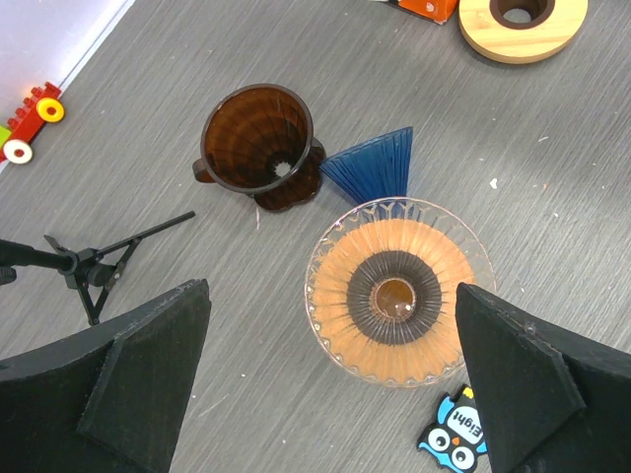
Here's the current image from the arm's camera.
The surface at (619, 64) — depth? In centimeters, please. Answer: The camera is 40.0 centimeters from the surface at (619, 64).
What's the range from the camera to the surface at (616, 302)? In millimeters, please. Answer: The depth is 356 millimeters.
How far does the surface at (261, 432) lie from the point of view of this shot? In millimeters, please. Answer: Estimated at 406 millimeters.
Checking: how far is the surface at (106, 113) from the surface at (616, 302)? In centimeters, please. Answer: Close to 58.9 centimeters.
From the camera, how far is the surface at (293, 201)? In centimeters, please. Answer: Maybe 44.4 centimeters.
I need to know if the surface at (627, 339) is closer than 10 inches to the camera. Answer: No.
